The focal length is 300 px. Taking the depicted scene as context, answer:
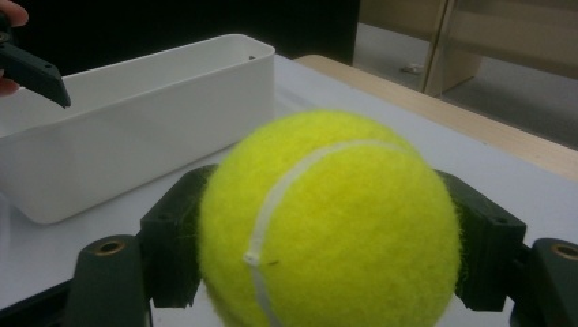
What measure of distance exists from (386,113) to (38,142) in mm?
374

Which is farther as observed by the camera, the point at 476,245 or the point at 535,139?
the point at 535,139

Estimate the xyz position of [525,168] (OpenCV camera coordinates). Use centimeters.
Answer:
(25.4, 0.5, 31.5)

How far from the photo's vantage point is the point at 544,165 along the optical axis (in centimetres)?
34.7

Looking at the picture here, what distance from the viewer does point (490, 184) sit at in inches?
11.66

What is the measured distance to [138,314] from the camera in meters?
0.045

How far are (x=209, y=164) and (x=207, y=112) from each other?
0.060 meters

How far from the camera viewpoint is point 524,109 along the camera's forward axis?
1.654 metres

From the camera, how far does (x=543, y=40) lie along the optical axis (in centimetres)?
124.6

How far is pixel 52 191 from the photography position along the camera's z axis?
24.7 cm

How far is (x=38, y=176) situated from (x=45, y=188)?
13 millimetres

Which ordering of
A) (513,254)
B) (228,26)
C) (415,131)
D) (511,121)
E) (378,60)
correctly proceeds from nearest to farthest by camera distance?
(513,254) < (415,131) < (228,26) < (511,121) < (378,60)

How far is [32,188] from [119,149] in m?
0.070

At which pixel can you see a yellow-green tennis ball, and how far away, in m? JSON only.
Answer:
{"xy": [330, 221], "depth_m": 0.056}

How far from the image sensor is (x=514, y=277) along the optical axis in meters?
0.067

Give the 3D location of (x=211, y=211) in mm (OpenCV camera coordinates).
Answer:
(-16, 10, 64)

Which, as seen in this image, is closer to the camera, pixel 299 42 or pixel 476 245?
pixel 476 245

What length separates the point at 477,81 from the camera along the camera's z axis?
191.1cm
